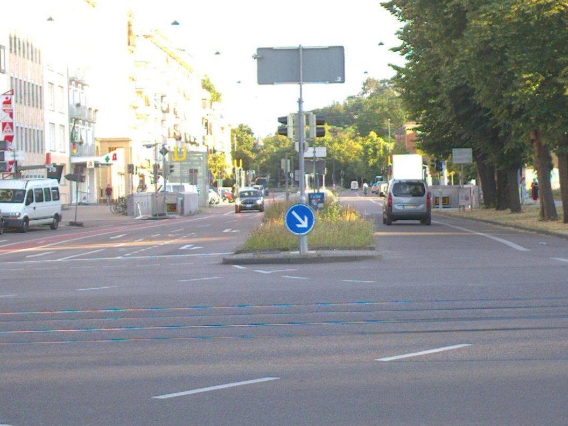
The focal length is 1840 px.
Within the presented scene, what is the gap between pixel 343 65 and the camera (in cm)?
4180

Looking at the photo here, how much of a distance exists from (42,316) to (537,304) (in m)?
5.87

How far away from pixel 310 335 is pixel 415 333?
1.07 metres

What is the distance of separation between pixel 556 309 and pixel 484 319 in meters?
1.42

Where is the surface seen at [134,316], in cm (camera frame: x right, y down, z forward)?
(-173, 120, 2155)

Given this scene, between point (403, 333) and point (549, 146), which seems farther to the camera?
point (549, 146)

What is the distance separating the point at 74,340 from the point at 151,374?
3.84m

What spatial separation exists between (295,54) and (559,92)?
56.2ft

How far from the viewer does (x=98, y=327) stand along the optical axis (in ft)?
65.5

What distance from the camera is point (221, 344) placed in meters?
17.5

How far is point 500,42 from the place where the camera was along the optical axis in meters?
59.2

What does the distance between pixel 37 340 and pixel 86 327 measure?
151 centimetres

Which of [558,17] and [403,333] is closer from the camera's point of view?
[403,333]

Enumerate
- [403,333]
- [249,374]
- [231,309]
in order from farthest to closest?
[231,309], [403,333], [249,374]

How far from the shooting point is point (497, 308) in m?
21.3

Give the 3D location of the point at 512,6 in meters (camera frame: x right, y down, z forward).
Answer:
(6.80, -6.10, 54.72)

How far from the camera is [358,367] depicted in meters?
15.2

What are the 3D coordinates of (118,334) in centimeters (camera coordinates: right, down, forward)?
(-170, 124, 1898)

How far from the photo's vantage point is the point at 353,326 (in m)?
19.3

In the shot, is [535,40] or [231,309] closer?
[231,309]

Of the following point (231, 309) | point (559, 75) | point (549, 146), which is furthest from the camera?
point (549, 146)

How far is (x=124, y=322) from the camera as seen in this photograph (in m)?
20.5

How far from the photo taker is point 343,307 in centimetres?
2221
